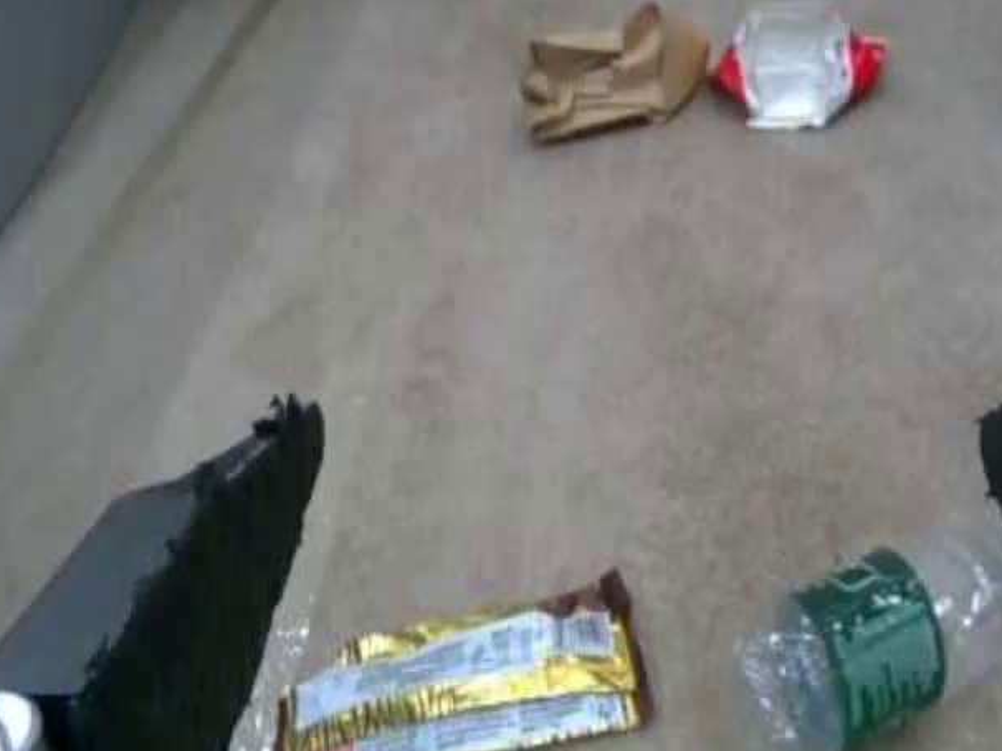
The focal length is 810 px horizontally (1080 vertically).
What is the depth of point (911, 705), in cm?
35.7
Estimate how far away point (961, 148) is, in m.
0.65
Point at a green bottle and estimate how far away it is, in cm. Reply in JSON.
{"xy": [868, 649], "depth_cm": 34.6}
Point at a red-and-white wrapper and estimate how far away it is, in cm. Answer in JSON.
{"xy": [799, 65], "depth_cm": 70.1}
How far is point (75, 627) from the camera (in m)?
0.08
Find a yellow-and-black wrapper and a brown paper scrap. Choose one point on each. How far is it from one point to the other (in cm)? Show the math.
Yellow-and-black wrapper: pixel (463, 707), depth ~ 42.3 cm
Brown paper scrap: pixel (612, 73), depth ~ 73.9 cm
Difference in the image plane ~ 36.7 cm
Depth difference = 73.9 - 42.3 = 31.6 cm
Total distance = sqrt(difference in the image plane**2 + depth difference**2) = sqrt(36.7**2 + 31.6**2) = 48.4 cm
